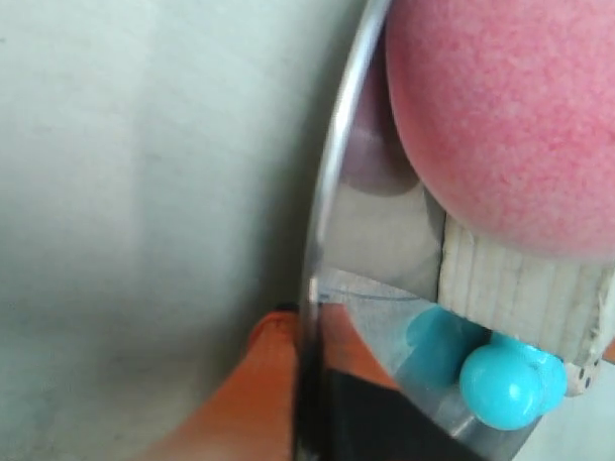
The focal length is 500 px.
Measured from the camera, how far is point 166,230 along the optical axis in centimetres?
10.9

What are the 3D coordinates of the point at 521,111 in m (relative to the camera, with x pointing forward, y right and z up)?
(0.085, 0.037, 0.020)

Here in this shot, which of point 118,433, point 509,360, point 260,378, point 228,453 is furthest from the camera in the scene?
point 509,360

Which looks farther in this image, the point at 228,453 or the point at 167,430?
the point at 167,430

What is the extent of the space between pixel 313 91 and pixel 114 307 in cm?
7.2

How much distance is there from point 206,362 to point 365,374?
53mm

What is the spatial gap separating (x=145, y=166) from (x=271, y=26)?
46 mm

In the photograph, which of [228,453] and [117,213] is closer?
[228,453]

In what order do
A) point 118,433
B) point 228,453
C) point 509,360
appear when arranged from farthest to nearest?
point 509,360, point 118,433, point 228,453

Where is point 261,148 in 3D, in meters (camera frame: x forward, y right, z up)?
(0.123, -0.012, 0.020)

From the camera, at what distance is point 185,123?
0.350 feet

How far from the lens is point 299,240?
138mm

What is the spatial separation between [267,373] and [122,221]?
0.143ft

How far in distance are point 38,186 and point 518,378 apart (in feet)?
0.531

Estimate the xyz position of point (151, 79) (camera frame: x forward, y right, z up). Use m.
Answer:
(0.100, -0.032, 0.031)

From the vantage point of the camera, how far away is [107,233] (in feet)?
0.329

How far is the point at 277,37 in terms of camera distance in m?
0.120

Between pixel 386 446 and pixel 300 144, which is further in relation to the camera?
pixel 300 144

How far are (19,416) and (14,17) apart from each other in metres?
0.072

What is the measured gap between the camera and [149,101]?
100mm

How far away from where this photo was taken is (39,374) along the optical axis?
0.320 feet

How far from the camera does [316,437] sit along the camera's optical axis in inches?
4.03

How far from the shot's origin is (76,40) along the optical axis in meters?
0.089
